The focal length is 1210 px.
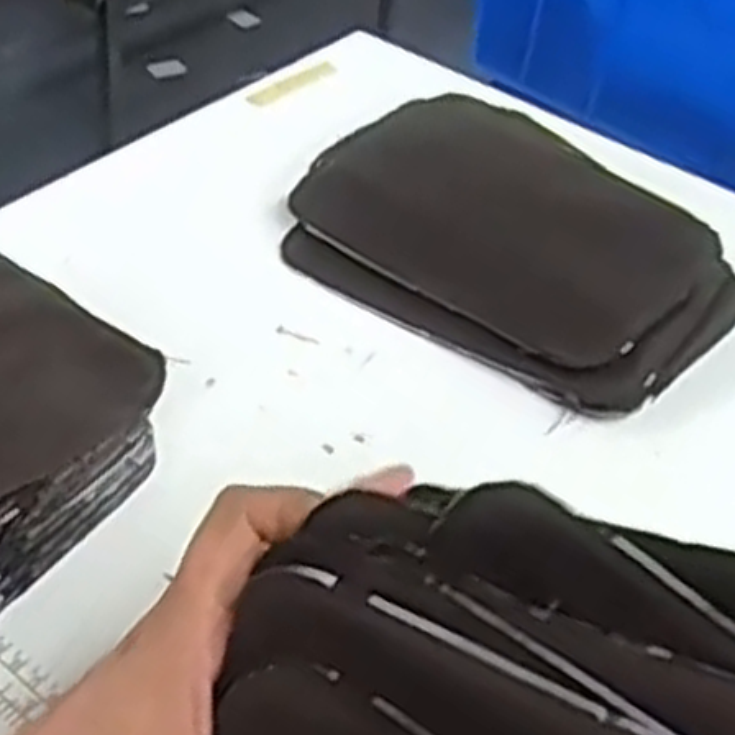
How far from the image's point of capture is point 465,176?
64.1 cm

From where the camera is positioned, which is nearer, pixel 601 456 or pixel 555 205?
pixel 601 456

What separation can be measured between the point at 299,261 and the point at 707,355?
0.663 ft

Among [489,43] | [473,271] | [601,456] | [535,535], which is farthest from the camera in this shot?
[489,43]

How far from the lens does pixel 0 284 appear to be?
48.3 centimetres

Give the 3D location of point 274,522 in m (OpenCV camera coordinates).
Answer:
(-0.026, 0.044, 0.337)

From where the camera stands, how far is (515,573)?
0.303m

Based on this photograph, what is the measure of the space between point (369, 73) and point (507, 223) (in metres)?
0.221

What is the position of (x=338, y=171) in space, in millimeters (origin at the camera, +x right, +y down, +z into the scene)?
(-16, -105, 657)

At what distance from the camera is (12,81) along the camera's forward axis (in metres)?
2.398

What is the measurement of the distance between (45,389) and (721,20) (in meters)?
0.908

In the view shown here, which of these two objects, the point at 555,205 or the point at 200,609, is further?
the point at 555,205

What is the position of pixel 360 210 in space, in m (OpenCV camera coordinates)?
(-0.005, -0.081, 0.635)

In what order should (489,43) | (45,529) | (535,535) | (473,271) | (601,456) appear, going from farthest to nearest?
1. (489,43)
2. (473,271)
3. (601,456)
4. (45,529)
5. (535,535)

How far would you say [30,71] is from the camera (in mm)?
2416

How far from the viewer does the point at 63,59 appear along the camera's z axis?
7.948 feet

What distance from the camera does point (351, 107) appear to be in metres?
0.749

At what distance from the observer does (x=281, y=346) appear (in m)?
0.568

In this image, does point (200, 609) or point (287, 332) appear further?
point (287, 332)

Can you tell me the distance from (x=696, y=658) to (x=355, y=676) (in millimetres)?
81

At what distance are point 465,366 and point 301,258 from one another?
0.356ft

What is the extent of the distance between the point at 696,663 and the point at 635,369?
294mm

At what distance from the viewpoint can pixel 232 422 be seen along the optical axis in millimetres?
530
